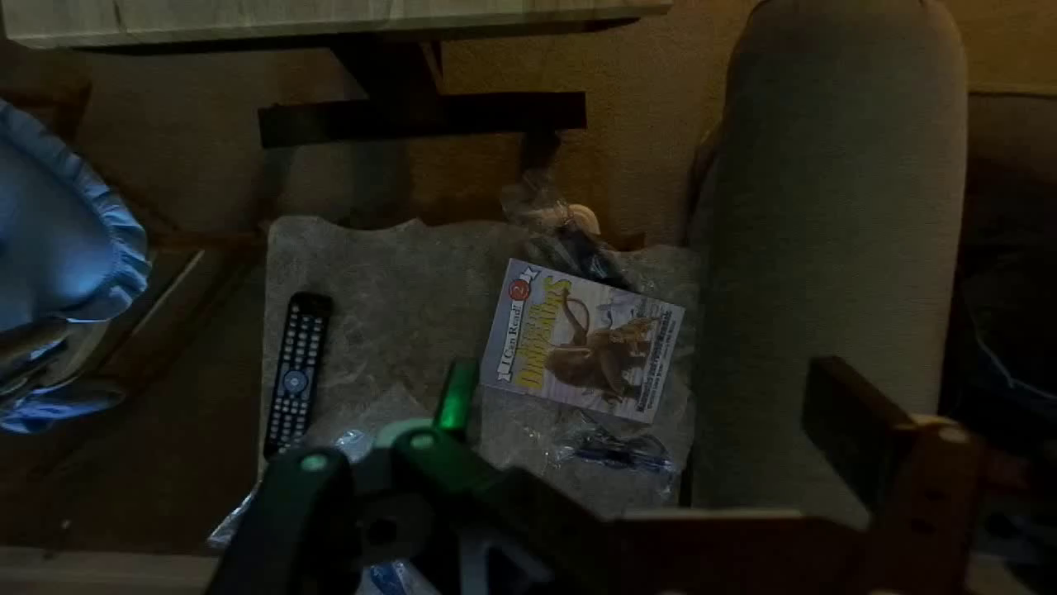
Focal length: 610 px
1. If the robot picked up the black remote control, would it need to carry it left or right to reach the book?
right
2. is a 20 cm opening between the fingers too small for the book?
No.
